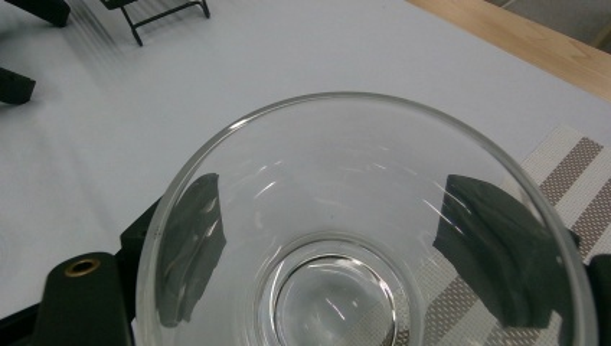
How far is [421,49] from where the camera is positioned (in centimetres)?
24.2

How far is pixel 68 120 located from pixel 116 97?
3.3 cm

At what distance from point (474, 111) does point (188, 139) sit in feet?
0.61

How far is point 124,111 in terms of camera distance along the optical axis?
21.3 centimetres

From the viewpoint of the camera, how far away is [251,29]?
0.862 ft

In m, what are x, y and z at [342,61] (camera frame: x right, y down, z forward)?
(0.028, -0.084, 0.237)

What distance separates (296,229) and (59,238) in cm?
12.7

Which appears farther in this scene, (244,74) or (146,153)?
(244,74)

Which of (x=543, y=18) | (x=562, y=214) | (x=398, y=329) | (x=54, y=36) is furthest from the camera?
(x=543, y=18)

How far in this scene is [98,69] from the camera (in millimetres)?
240

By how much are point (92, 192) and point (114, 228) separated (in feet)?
0.10

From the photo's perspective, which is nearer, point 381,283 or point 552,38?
point 381,283

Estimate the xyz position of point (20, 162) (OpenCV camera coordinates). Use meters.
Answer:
(-0.176, -0.006, 0.192)

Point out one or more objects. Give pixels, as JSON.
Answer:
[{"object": "clear round glass bowl", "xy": [360, 238]}]

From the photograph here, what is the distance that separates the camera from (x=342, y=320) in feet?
0.39

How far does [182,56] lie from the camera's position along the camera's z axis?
0.803 feet

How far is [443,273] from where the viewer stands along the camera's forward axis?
11.9 centimetres

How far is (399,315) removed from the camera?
11.6cm
